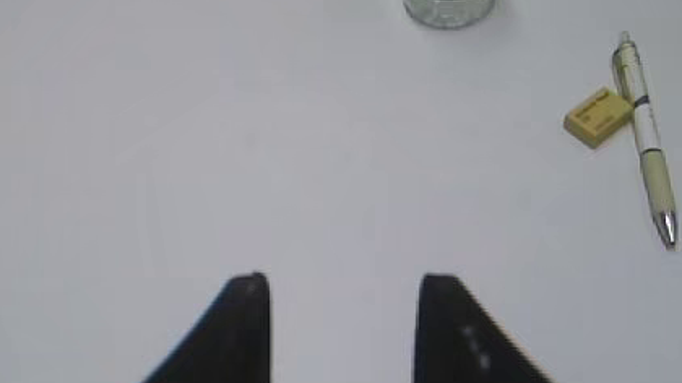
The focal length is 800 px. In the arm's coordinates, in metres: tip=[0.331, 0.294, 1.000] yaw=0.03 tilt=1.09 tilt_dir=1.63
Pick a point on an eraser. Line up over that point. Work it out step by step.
Eraser: at (591, 122)
Going straight down, the gripper lands: below the image
Gap right in the image ≈ 0.130 m
Gap up in the image ≈ 0.231 m
Image right, in the arm's axes = (cos(yaw), sin(yaw)) = (cos(0.03), sin(0.03)) = (1.000, 0.030)
Image up, in the arm's axes = (-sin(yaw), cos(yaw)) = (-0.030, 1.000)
Move = gap right * image right + gap up * image up = 0.130 * (1.000, 0.030) + 0.231 * (-0.030, 1.000) = (0.123, 0.235) m
New position = tip + move = (0.331, 0.294) + (0.123, 0.235) = (0.454, 0.529) m
Distance to move = sqrt(0.123^2 + 0.235^2) = 0.265 m
Lined up before the move (within 0.02 m)? 0.265 >= 0.02, so no
